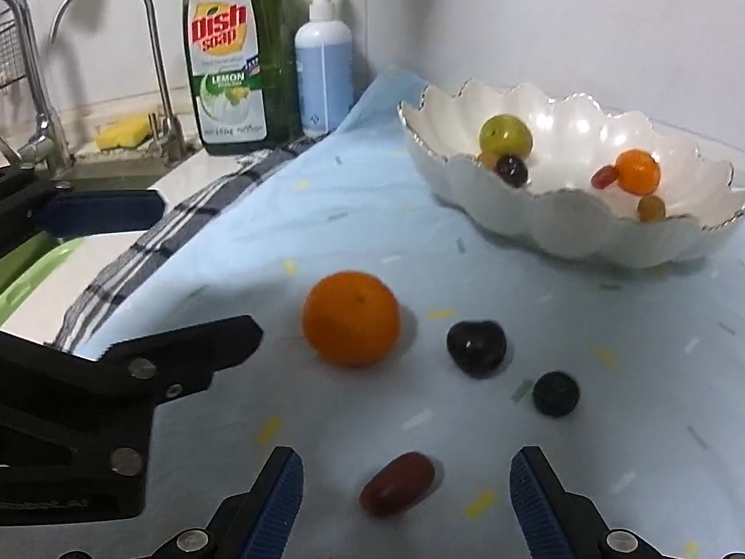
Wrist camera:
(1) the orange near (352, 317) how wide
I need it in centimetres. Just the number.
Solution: 4.6
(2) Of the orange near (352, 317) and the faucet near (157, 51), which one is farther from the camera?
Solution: faucet
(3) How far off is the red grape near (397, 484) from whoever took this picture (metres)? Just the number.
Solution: 0.155
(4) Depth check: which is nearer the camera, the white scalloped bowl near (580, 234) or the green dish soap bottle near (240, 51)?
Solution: white scalloped bowl
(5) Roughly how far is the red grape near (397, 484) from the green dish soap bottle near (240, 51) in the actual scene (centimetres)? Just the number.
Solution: 40.2
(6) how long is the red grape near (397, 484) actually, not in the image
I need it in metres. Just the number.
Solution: 0.031
